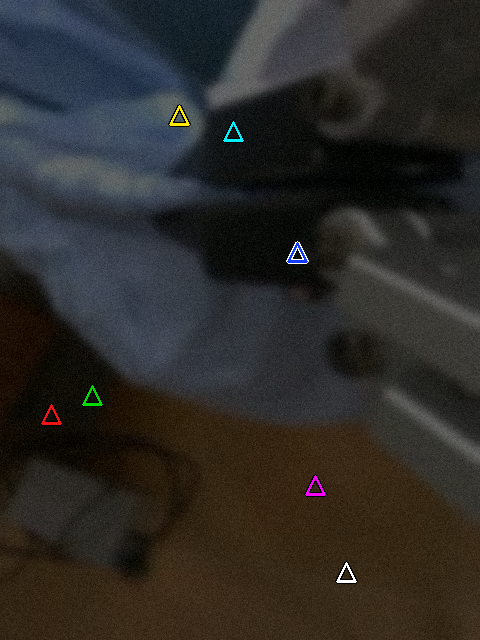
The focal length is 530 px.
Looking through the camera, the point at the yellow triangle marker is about 20.2 cm away.
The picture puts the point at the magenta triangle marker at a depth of 94.5 cm.
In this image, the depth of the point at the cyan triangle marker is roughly 10.6 cm.
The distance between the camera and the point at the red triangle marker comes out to 114.5 cm.
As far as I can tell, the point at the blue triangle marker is 9.7 cm from the camera.
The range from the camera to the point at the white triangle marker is 88.1 cm.
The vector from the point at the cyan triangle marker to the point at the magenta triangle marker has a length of 90.1 cm.
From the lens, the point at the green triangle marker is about 119.4 cm away.
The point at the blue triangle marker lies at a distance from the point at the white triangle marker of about 88.6 cm.
